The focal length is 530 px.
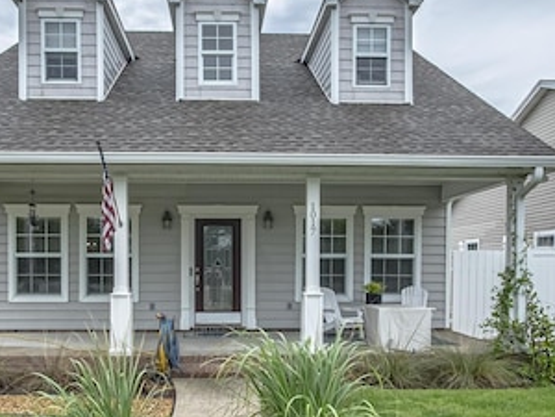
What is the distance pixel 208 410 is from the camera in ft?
16.4

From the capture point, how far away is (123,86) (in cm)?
971

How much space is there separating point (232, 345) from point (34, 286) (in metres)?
4.16

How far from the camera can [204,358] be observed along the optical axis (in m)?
6.80

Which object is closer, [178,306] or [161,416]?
[161,416]

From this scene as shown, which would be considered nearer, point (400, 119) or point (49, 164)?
point (49, 164)

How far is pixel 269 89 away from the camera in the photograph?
397 inches

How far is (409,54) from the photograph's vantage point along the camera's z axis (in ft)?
32.6

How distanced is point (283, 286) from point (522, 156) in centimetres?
431

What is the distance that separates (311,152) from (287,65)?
15.0 ft

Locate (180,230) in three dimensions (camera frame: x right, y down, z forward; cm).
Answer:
(-179, 42, 951)

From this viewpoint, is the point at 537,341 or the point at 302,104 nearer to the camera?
the point at 537,341

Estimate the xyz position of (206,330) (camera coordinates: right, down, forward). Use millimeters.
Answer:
(-1282, 2173, 9117)

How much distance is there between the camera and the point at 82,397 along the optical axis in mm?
3163

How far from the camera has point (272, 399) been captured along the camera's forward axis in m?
3.37

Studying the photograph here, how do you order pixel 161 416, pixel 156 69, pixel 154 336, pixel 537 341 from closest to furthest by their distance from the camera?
pixel 161 416, pixel 537 341, pixel 154 336, pixel 156 69

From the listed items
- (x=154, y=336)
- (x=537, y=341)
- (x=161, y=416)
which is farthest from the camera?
(x=154, y=336)

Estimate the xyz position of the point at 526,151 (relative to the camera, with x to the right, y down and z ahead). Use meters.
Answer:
(3.39, -0.74, 7.83)

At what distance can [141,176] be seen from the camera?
7.71m

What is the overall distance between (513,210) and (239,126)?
4.21 m

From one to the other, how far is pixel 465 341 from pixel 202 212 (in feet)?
16.1

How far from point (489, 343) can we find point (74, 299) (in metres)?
6.96

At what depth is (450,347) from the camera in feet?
24.8
